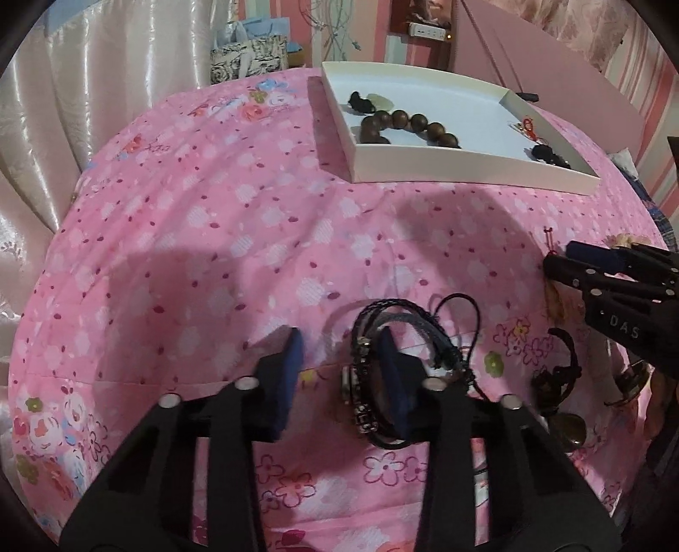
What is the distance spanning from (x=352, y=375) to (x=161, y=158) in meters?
0.25

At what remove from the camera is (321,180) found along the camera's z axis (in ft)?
0.60

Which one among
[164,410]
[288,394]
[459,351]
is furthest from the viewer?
[459,351]

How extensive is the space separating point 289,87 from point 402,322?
316mm

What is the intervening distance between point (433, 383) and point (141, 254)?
0.18 metres

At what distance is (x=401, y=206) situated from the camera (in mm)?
174

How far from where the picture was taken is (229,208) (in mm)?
164

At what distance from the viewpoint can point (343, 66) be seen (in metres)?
0.28

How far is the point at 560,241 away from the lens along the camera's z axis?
16.8 cm

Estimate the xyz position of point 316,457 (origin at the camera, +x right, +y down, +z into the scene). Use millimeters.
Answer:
(-10, 83, 95)

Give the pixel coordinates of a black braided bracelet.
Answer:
(374,374)

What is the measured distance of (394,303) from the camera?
0.13 metres

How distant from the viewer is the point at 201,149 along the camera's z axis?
19.3 centimetres

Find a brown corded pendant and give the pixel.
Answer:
(556, 382)

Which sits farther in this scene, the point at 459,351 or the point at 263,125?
the point at 263,125

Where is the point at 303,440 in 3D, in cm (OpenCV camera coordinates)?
(-1.6, 7.5, 9.9)

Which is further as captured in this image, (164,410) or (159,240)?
(159,240)

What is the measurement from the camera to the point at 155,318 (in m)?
0.12

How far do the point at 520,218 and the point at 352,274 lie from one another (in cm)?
15.3
